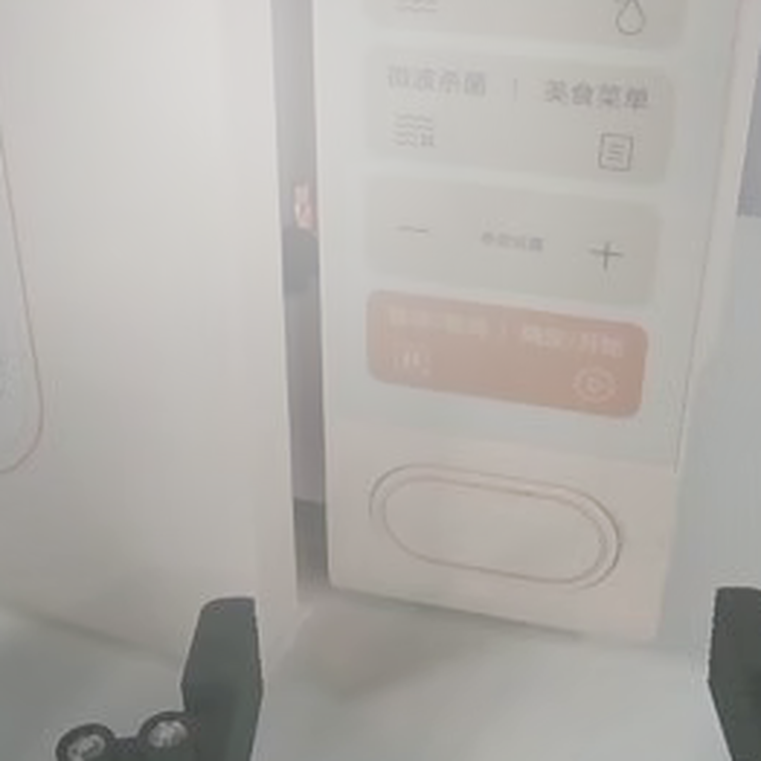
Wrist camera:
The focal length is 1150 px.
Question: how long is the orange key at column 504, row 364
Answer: 59 mm

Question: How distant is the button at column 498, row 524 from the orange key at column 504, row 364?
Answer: 43 mm

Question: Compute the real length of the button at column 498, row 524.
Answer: 57 mm

